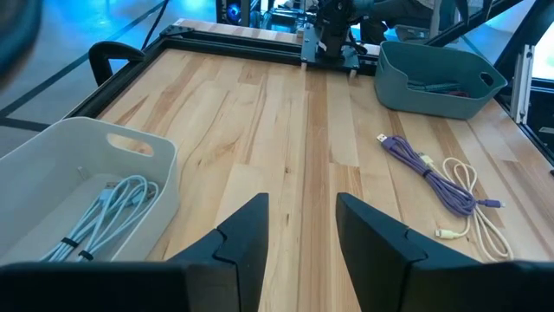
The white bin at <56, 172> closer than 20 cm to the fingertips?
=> nope
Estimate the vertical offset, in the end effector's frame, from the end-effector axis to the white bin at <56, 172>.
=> down by 6.1 cm
